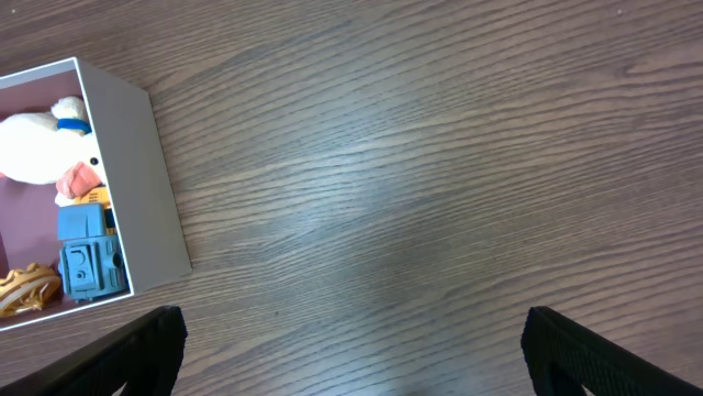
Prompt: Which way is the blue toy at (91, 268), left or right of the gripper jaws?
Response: left

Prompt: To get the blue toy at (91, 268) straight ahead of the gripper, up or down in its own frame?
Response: Down

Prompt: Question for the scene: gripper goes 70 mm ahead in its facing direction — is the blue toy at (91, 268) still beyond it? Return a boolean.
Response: True

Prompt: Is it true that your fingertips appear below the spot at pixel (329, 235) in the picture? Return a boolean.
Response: True

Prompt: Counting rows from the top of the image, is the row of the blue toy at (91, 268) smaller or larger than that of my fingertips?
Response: Smaller

